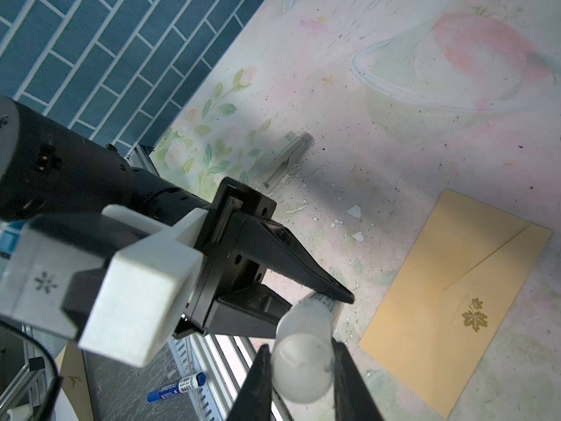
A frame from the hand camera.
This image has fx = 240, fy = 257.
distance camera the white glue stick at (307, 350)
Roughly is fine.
3 inches

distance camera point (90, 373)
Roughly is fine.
21 inches

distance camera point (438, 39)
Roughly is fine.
14 inches

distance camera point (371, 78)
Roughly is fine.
15 inches

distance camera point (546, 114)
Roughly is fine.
10 inches

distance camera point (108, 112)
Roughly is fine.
23 inches

